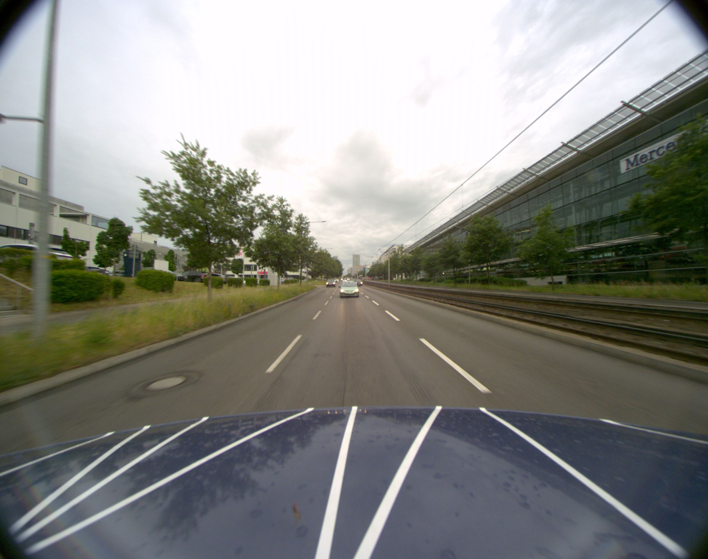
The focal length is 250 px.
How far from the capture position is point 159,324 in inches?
281

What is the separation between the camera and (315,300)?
2072 cm

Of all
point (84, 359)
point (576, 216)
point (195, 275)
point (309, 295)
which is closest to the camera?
point (84, 359)

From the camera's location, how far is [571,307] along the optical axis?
422 inches

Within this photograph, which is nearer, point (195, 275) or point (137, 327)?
point (137, 327)

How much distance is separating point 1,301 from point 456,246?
181ft

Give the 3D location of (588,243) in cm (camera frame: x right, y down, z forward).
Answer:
(3608, -593, 3853)

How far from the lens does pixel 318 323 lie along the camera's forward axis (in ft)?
32.4

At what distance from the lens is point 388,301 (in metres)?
18.1

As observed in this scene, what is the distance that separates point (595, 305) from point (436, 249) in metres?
42.1

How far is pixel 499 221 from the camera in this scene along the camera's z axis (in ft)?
127

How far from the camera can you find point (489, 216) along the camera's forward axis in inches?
1536

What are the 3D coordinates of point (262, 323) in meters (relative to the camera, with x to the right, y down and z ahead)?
(-3.86, 1.69, 10.31)

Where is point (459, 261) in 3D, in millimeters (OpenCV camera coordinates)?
(20213, -3998, 48305)

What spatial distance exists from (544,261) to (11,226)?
226 ft

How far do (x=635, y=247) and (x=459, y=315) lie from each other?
6011cm

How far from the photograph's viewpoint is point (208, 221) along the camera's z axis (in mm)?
9782

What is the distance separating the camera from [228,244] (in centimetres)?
1137

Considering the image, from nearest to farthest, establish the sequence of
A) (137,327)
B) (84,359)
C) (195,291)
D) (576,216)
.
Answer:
(84,359)
(137,327)
(195,291)
(576,216)

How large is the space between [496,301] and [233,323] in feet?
49.3

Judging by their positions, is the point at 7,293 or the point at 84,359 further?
the point at 7,293

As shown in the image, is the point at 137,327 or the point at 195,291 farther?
the point at 195,291

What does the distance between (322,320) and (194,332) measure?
4697 millimetres
